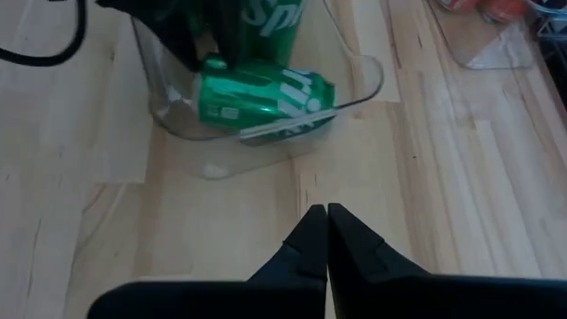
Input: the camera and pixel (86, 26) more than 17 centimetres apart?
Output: yes
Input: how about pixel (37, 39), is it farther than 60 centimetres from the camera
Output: no
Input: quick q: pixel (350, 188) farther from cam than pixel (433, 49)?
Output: no
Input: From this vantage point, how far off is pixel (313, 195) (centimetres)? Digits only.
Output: 29.4
